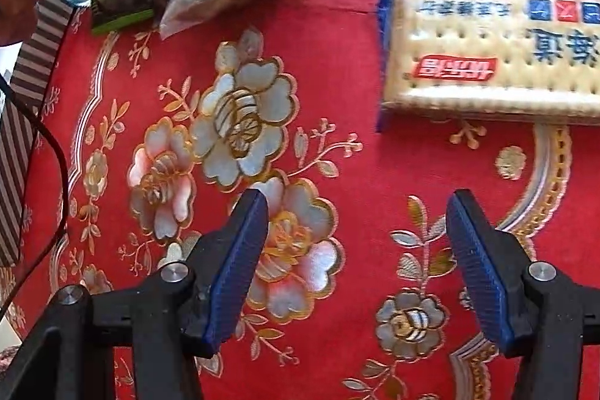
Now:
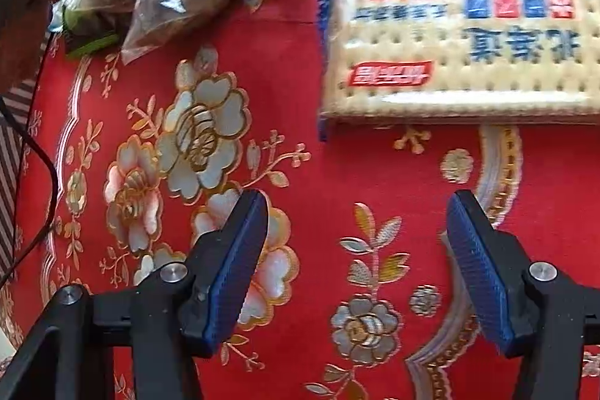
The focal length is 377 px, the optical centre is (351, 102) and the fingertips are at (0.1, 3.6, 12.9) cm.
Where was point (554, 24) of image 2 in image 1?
out of view
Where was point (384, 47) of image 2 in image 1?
[449, 41]
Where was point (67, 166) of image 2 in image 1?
[86, 146]
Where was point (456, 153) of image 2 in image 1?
[510, 150]
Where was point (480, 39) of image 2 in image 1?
[543, 40]
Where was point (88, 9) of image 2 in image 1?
out of view
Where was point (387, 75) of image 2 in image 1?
[452, 69]
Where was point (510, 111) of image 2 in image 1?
[569, 111]
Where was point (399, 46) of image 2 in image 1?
[464, 41]
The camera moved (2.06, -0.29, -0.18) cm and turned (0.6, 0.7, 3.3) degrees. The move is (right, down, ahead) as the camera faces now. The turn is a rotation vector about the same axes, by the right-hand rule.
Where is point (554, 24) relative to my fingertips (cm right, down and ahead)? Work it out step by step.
In image 1: out of view, so can't triangulate
Estimated depth ≈ 11.4 cm
Right of the camera ≈ 6.9 cm
Down from the camera ≈ -2.7 cm
Offset = (right, down, depth) - fingertips = (6.9, -2.7, 11.4) - (0.1, 3.6, 12.9) = (6.8, -6.3, -1.5) cm
Would the fingertips close on that exact spot? no
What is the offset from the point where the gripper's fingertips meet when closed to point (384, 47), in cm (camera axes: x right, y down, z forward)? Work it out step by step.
In image 1: (449, 41)
Lens distortion: small
Without the rotation = (449, 41) rotated by (-0.6, -0.7, -3.3) degrees = (440, 40)
Disparity in x = 440 - 384 = 56 px
Pixels from centre = 440 - 351 = 89 px
Depth = (focal length × move right - pixels from centre × move ahead) / disparity = (377 × 2.06 - 89 × (-0.18)) / 56 = (776.62 - (-16.02)) / 56 = 792.64 / 56 = 14.2 cm
Right of the camera = (x - centre x) × depth / focal length = (384 - 351) × 14.2 / 377 = 1.2 cm
Down from the camera = (y - centre y) × depth / focal length = (47 - 102) × 14.2 / 377 = -2.1 cm
Offset = (right, down, depth) - fingertips = (1.2, -2.1, 14.2) - (0.1, 3.6, 12.9) = (1.1, -5.7, 1.3) cm
Would the fingertips close on that exact spot? no
